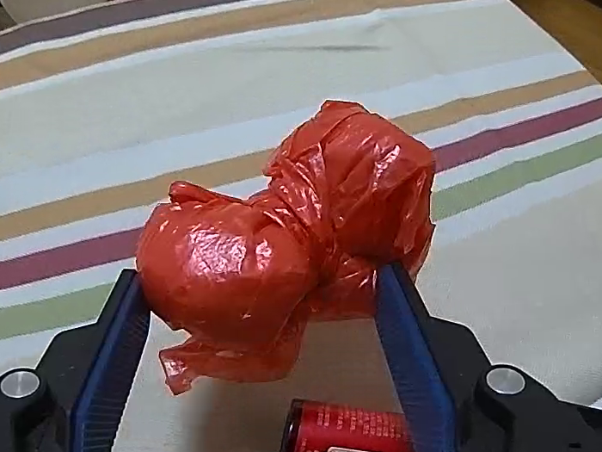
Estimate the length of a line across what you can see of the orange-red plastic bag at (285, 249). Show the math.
Physical size: about 6.8 cm
Endpoints: (160, 316), (433, 170)
Apparent size = sqrt((433 - 160)^2 + (316 - 170)^2) = 310 px
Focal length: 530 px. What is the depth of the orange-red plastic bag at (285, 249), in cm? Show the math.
Distance = focal length * physical size / apparent size = 530 * 6.8 / 310 = 11.6 cm
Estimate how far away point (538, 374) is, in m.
0.15
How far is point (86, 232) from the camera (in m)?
0.18
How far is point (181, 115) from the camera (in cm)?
22.3
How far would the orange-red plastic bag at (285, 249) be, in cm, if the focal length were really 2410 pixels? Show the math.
Distance = focal length * physical size / apparent size = 2410 * 6.8 / 310 = 52.9 cm
